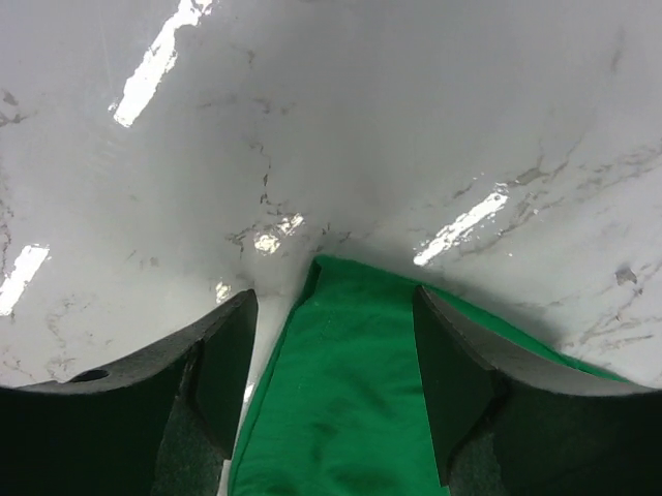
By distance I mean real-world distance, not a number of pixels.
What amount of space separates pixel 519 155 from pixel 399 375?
11.3 centimetres

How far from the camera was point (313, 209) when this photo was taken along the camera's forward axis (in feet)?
0.44

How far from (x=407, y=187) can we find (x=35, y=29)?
10.6cm

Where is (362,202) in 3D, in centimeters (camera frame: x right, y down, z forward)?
(0.8, -1.6, 13.3)

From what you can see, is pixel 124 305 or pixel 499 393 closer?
pixel 499 393

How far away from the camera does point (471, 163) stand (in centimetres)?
12.8

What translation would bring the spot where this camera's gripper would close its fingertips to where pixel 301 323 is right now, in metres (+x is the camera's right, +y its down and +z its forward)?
(-0.012, 0.011, 0.011)

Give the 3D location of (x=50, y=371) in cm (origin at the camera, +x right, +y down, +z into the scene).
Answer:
(-12.2, 5.2, 17.1)

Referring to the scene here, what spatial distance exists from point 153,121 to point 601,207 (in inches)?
5.92

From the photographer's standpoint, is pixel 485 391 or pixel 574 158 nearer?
pixel 485 391

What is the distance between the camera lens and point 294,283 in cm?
15.2

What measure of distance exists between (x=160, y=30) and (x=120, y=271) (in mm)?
82

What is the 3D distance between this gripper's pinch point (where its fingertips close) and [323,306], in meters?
0.006

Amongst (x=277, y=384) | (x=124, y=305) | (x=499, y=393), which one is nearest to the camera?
(x=499, y=393)

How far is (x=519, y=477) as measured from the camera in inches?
2.66

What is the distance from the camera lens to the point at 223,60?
104mm

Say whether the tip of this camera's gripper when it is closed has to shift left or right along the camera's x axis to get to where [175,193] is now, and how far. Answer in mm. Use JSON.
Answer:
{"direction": "left", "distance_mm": 49}

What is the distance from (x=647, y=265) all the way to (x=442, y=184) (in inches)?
3.97

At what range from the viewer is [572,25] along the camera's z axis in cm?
10.6

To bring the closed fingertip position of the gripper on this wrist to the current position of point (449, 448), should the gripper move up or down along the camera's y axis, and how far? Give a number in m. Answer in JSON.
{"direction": "down", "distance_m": 0.032}

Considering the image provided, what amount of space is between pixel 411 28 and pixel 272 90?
0.04 m

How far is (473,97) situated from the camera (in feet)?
0.38

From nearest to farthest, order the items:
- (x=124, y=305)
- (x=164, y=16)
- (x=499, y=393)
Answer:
(x=499, y=393), (x=164, y=16), (x=124, y=305)

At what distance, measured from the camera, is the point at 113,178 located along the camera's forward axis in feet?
0.40

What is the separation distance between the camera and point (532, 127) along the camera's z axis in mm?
123

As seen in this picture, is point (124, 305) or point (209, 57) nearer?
point (209, 57)

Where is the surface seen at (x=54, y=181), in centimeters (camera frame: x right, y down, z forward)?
(-8.4, -2.0, 11.9)
